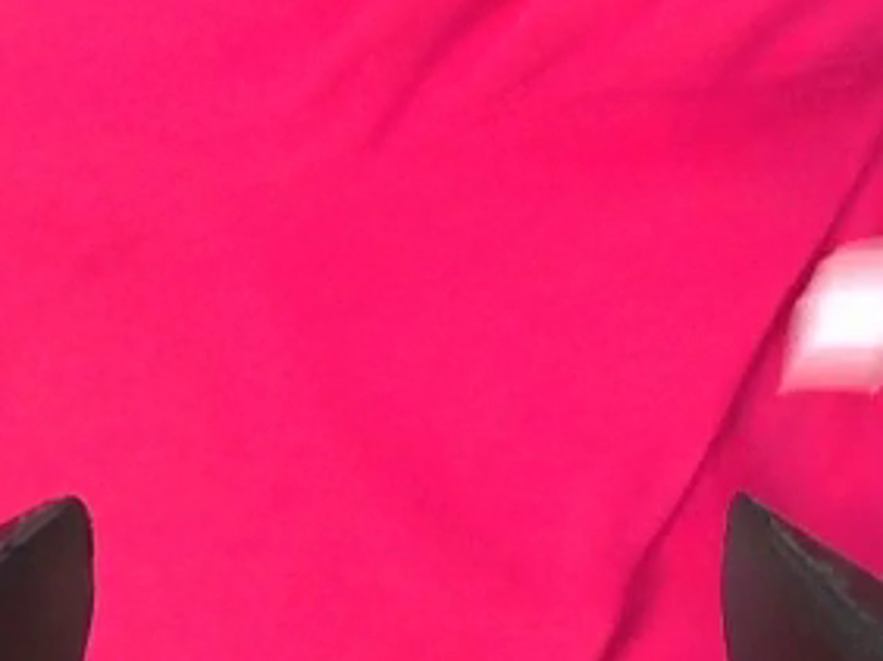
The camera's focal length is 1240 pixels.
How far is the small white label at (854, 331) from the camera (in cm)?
32.2
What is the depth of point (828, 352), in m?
0.33
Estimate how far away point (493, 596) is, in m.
0.35
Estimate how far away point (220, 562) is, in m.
0.37
